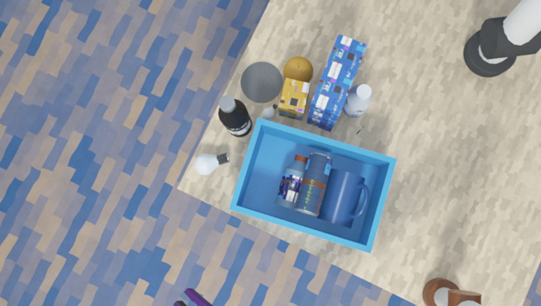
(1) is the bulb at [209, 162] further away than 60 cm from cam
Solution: Yes
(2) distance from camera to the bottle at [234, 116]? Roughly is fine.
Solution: 91 cm
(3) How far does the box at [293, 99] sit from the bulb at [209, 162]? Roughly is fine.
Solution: 24 cm
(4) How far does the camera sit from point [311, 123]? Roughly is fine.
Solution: 107 cm
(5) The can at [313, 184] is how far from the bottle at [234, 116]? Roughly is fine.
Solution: 22 cm
